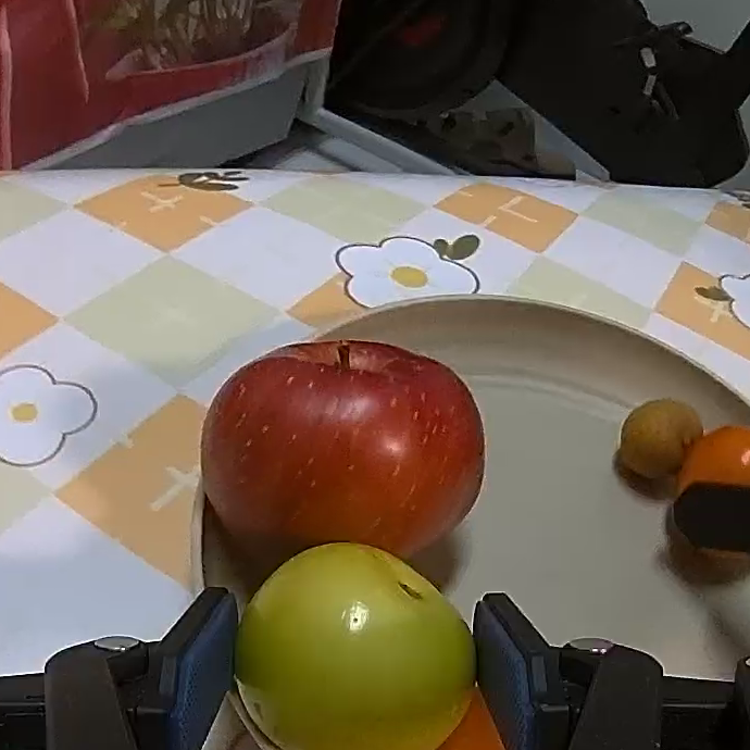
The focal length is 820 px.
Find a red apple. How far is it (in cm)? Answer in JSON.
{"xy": [327, 440], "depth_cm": 17.5}
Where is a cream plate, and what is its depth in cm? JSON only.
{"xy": [558, 534], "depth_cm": 23.7}
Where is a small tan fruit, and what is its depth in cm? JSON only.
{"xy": [660, 430], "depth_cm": 24.4}
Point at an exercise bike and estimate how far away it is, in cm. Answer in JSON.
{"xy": [442, 13], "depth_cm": 116.1}
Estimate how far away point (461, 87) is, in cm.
123.6
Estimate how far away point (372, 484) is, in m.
0.175
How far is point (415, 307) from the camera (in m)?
0.261
